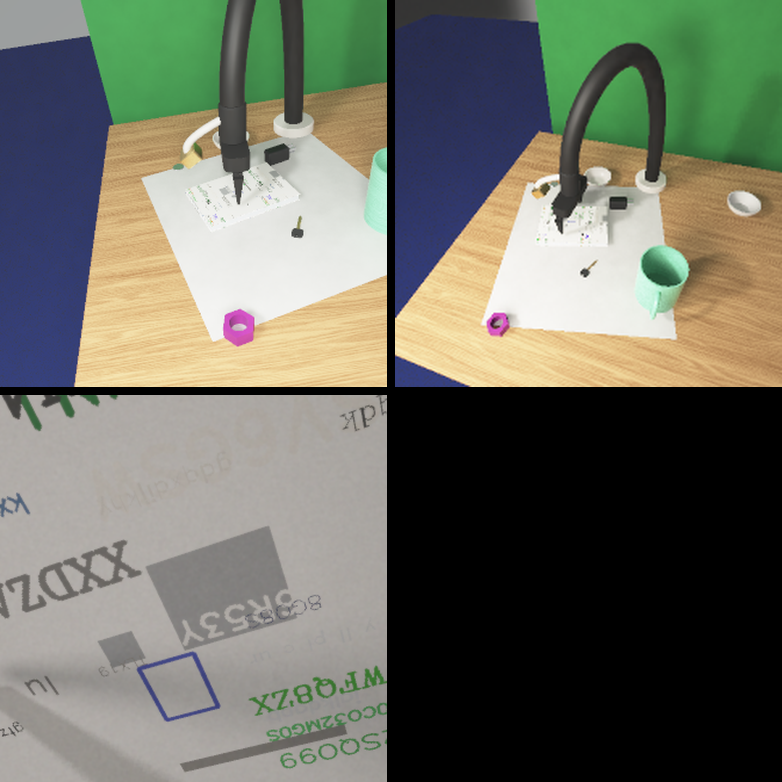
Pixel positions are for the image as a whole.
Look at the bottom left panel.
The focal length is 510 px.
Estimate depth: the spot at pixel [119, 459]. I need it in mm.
It's about 79 millimetres away.
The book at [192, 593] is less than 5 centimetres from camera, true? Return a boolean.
false
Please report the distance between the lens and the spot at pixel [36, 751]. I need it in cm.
Looks like 11.1 centimetres.
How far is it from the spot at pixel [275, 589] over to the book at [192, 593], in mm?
About 15 millimetres, straight-line.
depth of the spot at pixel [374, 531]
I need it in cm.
It's about 8.4 centimetres away.
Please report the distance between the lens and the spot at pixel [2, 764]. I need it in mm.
Close to 114 millimetres.
